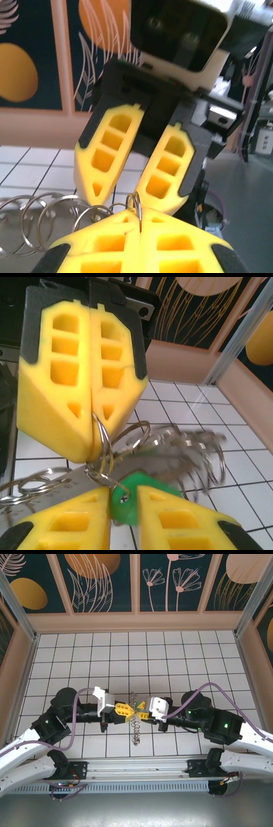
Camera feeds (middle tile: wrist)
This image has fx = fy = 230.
The key @ (128, 504) has a depth from the camera of 89 millimeters.
